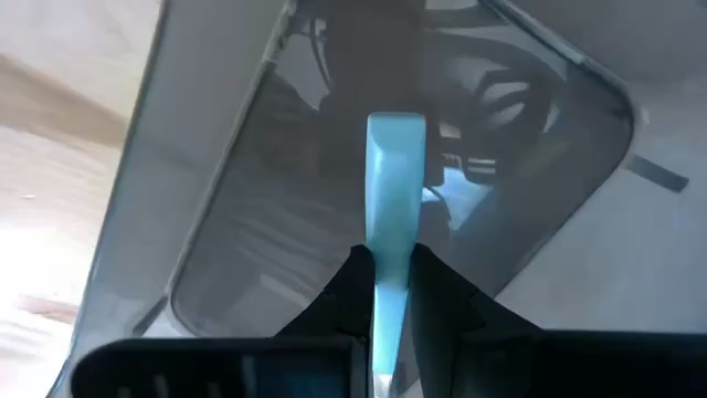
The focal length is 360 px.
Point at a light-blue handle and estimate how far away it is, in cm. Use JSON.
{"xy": [396, 128], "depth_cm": 8.5}
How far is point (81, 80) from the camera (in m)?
0.119
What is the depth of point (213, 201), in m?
0.135
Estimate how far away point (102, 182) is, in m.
0.135
